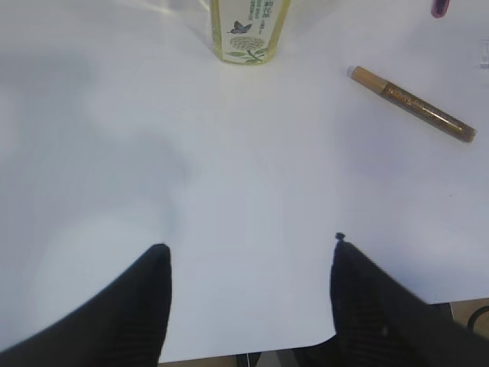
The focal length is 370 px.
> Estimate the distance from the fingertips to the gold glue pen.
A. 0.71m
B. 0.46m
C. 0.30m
C
